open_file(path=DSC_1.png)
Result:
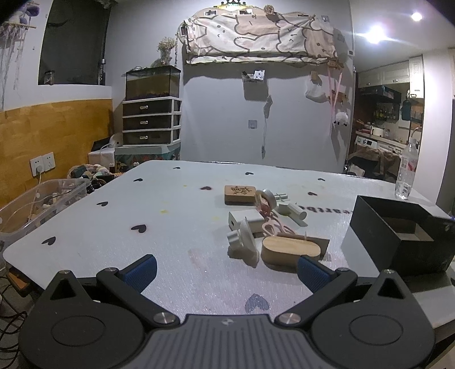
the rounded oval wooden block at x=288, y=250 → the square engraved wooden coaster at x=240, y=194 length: 21.2 centimeters
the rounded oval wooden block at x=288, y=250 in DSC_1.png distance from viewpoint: 28.4 centimeters
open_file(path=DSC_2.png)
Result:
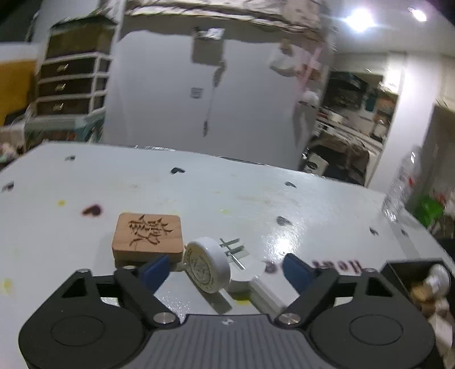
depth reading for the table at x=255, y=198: 38.3 centimeters
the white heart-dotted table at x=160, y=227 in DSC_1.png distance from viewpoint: 37.1 centimeters
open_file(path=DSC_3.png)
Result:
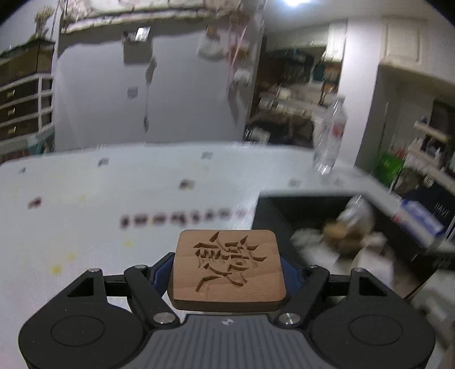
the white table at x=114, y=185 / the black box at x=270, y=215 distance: 28.8 centimeters
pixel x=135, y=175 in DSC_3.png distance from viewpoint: 38.6 centimeters
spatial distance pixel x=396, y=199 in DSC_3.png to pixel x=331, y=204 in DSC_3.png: 41.5 centimeters
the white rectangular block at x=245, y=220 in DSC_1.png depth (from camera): 30.9 centimeters
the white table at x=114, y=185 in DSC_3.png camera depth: 34.6 centimeters
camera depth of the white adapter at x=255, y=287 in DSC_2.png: 18.7 centimeters
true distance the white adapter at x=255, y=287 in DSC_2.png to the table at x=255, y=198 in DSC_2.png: 21.8 centimeters
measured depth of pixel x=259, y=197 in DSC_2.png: 39.2 centimeters
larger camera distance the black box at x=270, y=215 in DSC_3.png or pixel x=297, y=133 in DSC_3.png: pixel x=297, y=133 in DSC_3.png
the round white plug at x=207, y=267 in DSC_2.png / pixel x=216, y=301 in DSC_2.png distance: 4.2 centimeters
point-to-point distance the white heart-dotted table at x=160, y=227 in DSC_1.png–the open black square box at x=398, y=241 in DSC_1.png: 39.3 centimeters
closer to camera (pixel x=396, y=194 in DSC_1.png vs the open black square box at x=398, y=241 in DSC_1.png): the open black square box at x=398, y=241 in DSC_1.png
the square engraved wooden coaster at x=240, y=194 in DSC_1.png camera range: 46.9 centimeters
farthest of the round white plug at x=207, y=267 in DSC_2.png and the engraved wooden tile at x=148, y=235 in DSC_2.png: the engraved wooden tile
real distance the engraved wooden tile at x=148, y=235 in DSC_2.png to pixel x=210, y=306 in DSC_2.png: 9.7 centimeters
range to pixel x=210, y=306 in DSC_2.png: 18.3 centimeters
